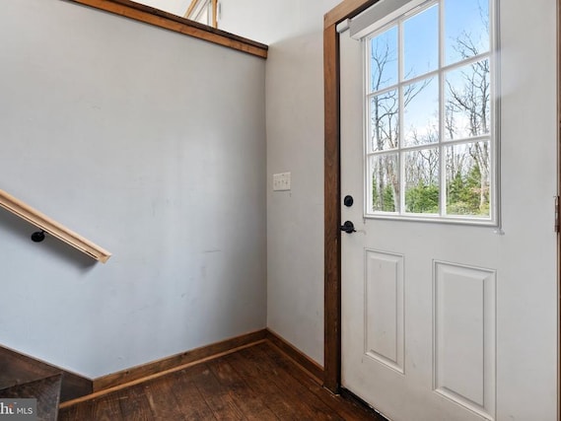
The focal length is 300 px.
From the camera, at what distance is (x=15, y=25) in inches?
54.7

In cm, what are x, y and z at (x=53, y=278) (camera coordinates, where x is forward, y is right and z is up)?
(147, -110, -33)

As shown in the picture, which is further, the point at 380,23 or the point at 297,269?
the point at 297,269

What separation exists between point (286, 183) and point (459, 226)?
1.07m

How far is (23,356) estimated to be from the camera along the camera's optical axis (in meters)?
1.40

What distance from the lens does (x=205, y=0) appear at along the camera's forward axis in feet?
10.2

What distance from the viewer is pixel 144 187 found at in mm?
1690

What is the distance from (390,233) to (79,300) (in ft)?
5.11

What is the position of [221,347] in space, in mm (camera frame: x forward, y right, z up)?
(1946, -382, -884)

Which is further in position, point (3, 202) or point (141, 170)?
point (141, 170)

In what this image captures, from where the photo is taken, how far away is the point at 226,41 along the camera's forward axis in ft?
6.31

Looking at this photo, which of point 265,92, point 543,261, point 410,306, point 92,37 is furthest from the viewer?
point 265,92

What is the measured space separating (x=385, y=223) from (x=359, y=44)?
33.2 inches

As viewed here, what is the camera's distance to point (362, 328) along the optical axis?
145 centimetres

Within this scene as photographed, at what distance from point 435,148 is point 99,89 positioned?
163cm

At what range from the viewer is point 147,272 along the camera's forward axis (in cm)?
171

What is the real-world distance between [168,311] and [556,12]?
6.75ft

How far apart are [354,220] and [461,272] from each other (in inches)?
20.4

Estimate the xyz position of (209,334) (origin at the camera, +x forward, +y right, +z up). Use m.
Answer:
(1.92, -0.45, -0.79)

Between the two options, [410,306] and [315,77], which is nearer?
[410,306]

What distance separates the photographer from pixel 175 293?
1.80 metres

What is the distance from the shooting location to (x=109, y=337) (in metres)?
1.61

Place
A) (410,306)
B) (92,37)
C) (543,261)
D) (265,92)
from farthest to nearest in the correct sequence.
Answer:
(265,92)
(92,37)
(410,306)
(543,261)
